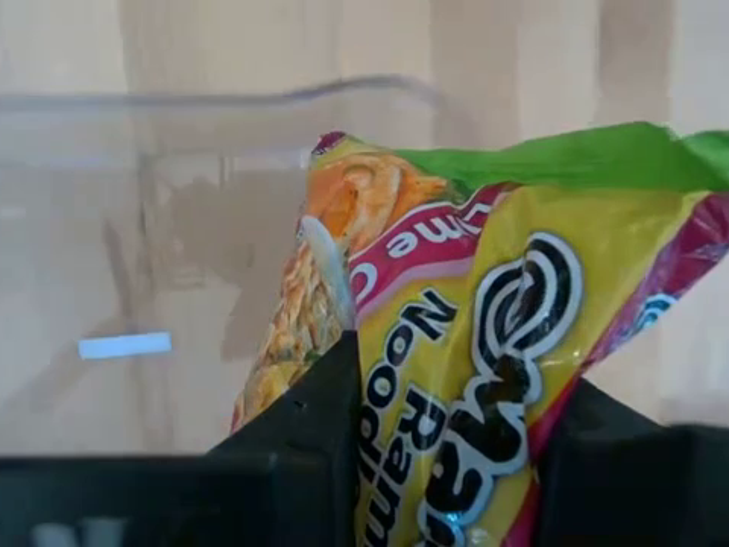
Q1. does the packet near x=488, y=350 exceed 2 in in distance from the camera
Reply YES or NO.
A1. YES

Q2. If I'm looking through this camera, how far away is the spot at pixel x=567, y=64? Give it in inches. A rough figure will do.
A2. Around 10 in.

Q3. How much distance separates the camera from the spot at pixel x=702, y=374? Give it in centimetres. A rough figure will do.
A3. Maybe 31 cm.

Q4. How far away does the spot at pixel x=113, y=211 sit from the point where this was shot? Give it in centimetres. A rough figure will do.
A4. Estimated at 22 cm.

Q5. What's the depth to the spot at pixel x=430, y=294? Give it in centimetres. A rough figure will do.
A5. 8 cm or so.

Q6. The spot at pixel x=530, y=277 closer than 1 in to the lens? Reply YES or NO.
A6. NO

